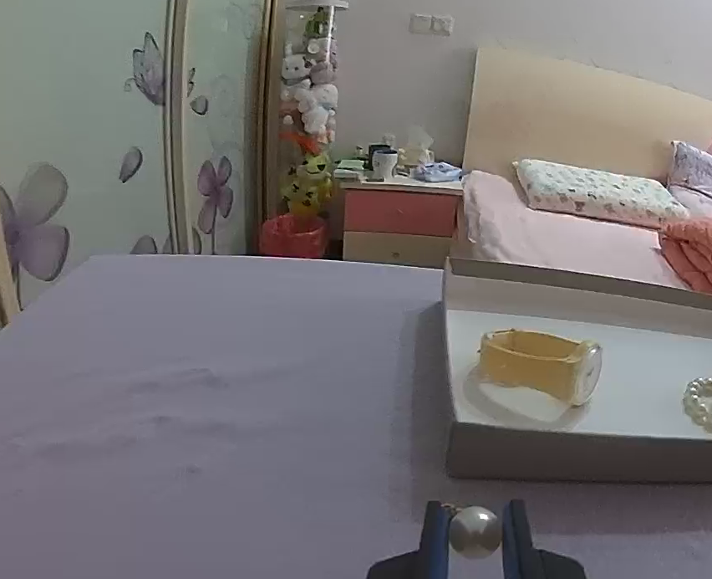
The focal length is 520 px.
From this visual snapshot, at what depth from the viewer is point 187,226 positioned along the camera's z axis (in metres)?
1.53

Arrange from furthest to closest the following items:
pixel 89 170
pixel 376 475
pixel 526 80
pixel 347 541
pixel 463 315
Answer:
pixel 526 80, pixel 89 170, pixel 463 315, pixel 376 475, pixel 347 541

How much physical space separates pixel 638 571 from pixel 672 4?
2.47m

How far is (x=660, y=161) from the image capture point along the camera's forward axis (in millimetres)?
1982

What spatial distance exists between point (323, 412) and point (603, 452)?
0.15m

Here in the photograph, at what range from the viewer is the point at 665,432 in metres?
0.26

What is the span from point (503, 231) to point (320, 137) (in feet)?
3.02

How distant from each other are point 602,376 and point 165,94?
1411 mm

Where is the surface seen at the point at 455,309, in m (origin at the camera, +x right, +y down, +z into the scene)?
(0.077, 0.015, 0.392)

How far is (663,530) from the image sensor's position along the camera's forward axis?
0.636 feet

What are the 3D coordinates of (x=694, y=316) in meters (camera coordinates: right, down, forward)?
(0.293, 0.013, 0.380)

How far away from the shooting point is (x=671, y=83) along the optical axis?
1.90 meters

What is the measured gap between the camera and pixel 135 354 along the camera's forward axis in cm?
34.1

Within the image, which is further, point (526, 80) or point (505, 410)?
point (526, 80)

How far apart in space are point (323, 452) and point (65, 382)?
0.647ft

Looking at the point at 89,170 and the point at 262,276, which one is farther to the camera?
the point at 89,170

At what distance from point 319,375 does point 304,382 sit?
0.01 metres

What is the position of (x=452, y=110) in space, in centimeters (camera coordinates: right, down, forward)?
(37.8, -78.9, 211.9)

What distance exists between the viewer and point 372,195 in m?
1.96

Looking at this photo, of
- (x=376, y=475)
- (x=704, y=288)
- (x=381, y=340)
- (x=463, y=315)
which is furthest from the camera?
(x=704, y=288)

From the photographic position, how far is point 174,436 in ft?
0.87

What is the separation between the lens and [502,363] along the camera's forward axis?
287mm

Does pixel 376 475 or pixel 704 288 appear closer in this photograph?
pixel 376 475
